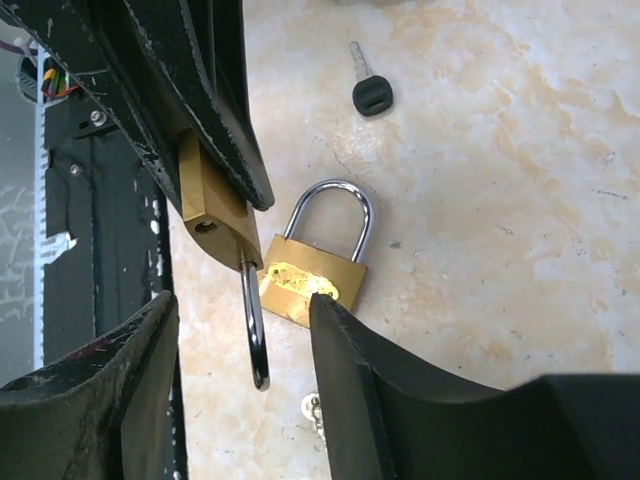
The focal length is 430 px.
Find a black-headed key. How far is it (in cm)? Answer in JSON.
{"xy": [372, 90], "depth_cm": 29.8}
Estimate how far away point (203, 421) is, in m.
0.30
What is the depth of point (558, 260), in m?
0.24
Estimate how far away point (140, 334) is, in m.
0.10
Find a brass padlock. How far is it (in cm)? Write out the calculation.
Pixel: (304, 270)
Opposite edges: (278, 235), (365, 270)
Apparent size = √((365 − 278)² + (270 − 235)²) = 94 px
Physical size ≈ 6.2 cm
Depth = focal length × physical size / apparent size = 430 × 6.2 / 94 = 28.4 cm
